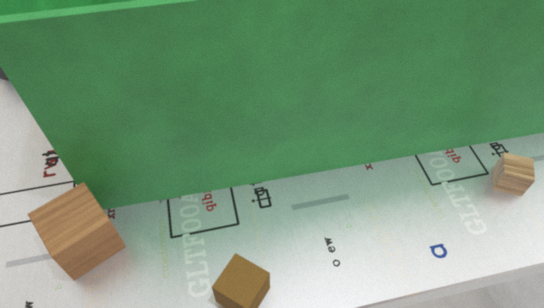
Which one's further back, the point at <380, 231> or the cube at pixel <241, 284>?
The point at <380, 231>
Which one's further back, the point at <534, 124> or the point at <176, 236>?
The point at <534, 124>
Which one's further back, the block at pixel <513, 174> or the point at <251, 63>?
The block at pixel <513, 174>
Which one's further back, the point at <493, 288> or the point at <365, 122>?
The point at <493, 288>
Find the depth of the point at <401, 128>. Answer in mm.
431 millimetres
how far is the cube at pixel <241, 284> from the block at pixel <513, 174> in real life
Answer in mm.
290 millimetres
